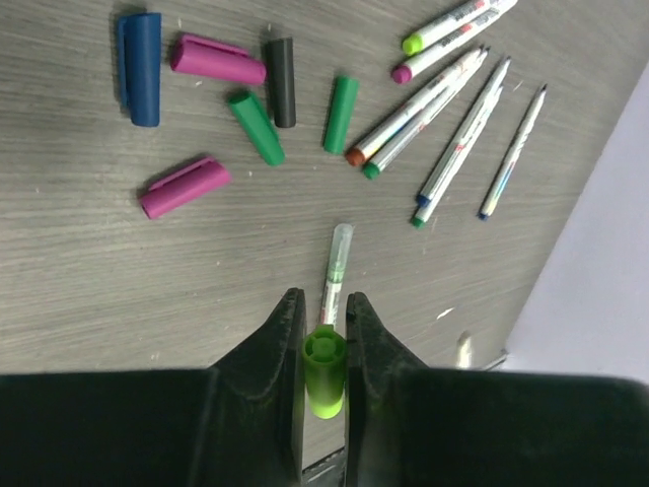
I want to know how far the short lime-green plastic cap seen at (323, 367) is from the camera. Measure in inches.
4.6 inches
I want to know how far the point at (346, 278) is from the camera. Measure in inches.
13.0 inches
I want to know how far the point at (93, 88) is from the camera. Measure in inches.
6.5 inches
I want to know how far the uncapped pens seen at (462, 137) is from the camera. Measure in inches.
13.2 inches
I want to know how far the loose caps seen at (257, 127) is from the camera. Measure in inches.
8.2 inches
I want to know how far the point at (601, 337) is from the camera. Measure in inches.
25.5 inches
